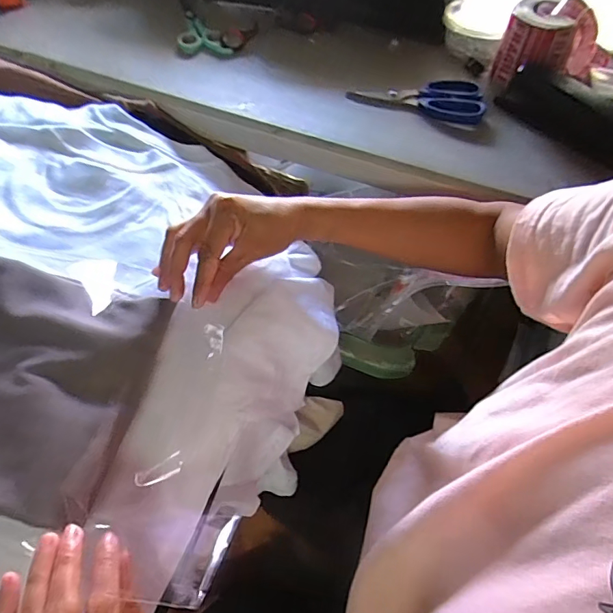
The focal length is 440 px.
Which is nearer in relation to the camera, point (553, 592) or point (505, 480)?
point (553, 592)

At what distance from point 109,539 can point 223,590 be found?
0.281m

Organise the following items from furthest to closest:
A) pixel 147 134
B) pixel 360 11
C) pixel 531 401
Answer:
pixel 360 11 → pixel 147 134 → pixel 531 401

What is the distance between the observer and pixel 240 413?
368 mm

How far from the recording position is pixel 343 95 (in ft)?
1.799

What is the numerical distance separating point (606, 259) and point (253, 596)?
1.635 feet

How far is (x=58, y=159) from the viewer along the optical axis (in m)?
0.487

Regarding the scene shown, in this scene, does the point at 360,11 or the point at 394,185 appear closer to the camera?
the point at 394,185

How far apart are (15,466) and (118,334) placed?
0.363ft

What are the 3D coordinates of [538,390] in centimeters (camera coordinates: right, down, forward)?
(13.3, 4.9, 25.4)

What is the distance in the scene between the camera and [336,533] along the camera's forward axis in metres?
0.557

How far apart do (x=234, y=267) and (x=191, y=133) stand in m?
0.267

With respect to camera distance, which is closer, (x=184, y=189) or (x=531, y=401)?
(x=531, y=401)

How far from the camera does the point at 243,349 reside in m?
0.388

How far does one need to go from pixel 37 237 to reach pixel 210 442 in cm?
26.8

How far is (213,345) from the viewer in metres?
0.370

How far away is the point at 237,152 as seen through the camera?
1.802 ft

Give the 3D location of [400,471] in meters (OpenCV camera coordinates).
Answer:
(0.090, 0.159, 0.424)

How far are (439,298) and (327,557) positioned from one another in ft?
1.283

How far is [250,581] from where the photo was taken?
515 millimetres

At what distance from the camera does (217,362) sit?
37.1 centimetres

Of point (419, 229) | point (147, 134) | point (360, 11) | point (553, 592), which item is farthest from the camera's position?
point (360, 11)

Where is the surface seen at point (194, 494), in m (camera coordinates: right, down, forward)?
(-0.088, 0.147, 0.346)
